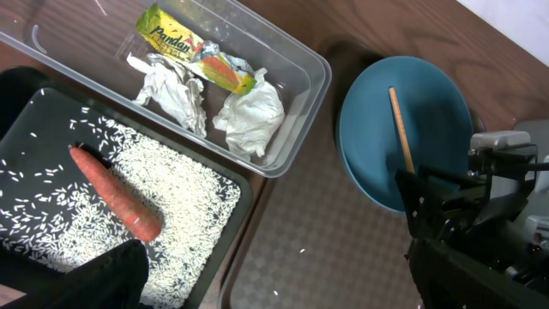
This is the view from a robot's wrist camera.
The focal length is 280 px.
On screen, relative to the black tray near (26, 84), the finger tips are lower.
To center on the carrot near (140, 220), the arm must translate left.
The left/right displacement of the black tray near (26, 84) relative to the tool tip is 25.3 centimetres to the left.
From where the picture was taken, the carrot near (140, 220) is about 29.3 centimetres away.
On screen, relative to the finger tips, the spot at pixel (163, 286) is lower.
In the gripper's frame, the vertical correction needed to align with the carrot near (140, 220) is 11.9 centimetres down.
